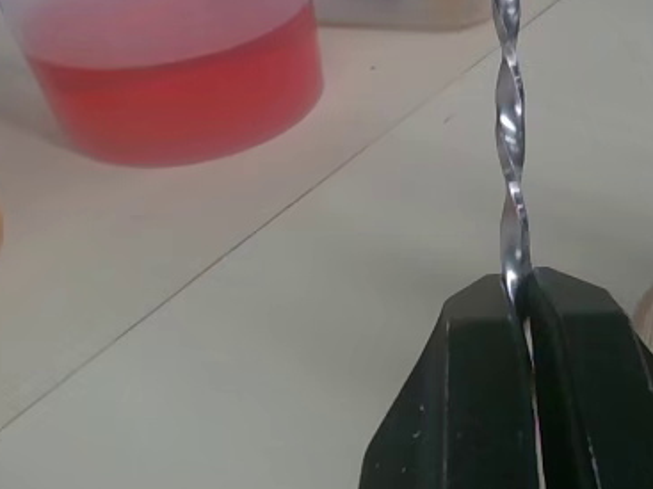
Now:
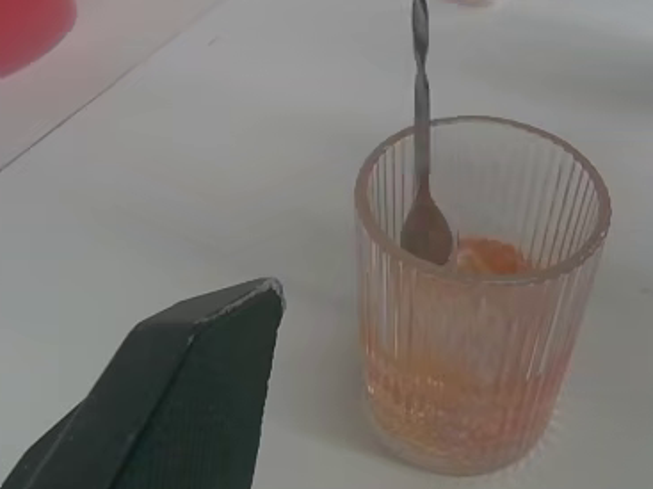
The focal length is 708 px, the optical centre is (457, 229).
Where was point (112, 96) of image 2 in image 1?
[350, 169]
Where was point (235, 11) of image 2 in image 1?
[470, 86]
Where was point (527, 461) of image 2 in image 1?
out of view
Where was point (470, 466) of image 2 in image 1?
out of view
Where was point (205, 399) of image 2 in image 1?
on the gripper
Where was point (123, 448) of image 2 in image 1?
on the gripper
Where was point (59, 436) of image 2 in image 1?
on the gripper
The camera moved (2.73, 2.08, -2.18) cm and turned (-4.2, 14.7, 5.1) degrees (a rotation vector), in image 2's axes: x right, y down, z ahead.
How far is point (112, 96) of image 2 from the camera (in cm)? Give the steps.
Match in image 1: (350, 169)
Lens distortion: small
Without the rotation = (350, 169) rotated by (4.2, -14.7, -5.1) degrees = (142, 129)
Disparity in y = 129 − 96 = 33 px
Pixels from centre = 129 − 229 = -100 px
Depth = (focal length × move down − pixels from centre × move ahead) / disparity = (708 × 2.08 − (-100) × (-2.18)) / 33 = (1472.64 − 218) / 33 = 1254.64 / 33 = 38.0 cm
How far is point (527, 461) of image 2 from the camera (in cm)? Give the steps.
Match in image 1: out of view, so can't triangulate
Depth by eye ≈ 23.3 cm
